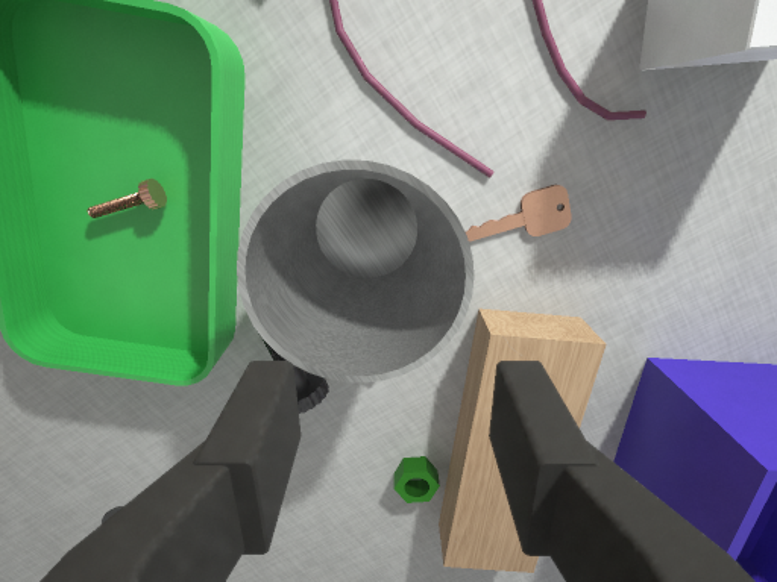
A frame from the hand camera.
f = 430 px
The block near (472, 463) appears at a camera distance of 25 cm.
From the end effector fingertips to the tray near (94, 147) it is 20 cm.
Looking down the gripper's axis, the fingertips are behind the bolt near (131, 200) by 12 cm.
